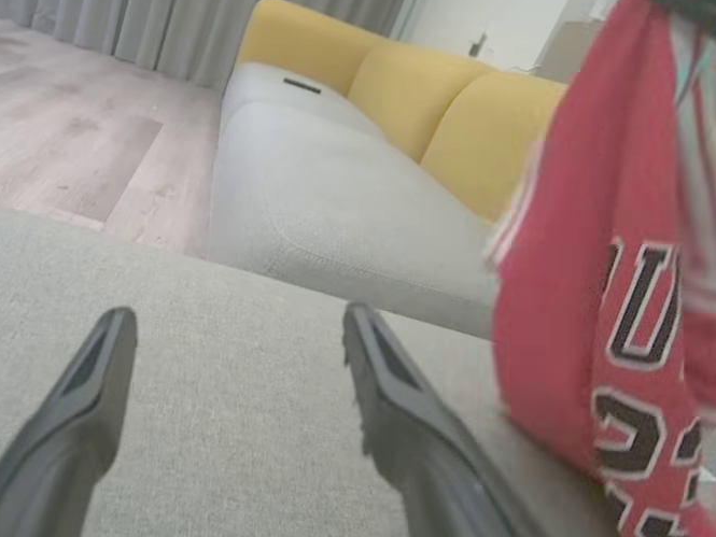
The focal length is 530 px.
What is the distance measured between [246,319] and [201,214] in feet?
3.94

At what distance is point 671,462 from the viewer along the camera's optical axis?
0.29 meters

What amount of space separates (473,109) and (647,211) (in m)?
1.43

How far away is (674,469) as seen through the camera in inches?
11.28

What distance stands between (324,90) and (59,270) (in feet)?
6.89

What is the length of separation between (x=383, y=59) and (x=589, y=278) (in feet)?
7.88

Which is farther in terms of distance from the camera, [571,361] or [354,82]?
[354,82]

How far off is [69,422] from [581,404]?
29.7 cm

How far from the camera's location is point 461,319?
2.569 feet

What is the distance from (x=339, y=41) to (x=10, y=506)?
298.7 centimetres

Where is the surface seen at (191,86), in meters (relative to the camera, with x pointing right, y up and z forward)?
(-1.093, 1.214, 3.356)

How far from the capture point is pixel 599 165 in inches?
10.94

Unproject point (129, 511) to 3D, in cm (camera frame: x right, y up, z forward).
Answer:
(-9.9, -10.8, 21.3)

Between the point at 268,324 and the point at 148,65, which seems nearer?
the point at 268,324

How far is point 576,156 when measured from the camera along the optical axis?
0.925ft

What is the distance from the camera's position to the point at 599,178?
0.28m

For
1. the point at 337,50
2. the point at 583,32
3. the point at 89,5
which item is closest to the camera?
the point at 583,32

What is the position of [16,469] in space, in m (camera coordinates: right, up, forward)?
(-0.045, -0.027, 0.062)

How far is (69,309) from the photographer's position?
312 millimetres

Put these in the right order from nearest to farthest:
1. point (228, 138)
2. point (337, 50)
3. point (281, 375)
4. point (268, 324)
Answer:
point (281, 375) < point (268, 324) < point (228, 138) < point (337, 50)

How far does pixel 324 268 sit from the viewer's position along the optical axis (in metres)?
0.71

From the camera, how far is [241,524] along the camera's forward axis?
0.23 m

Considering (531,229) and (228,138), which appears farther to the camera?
(228,138)
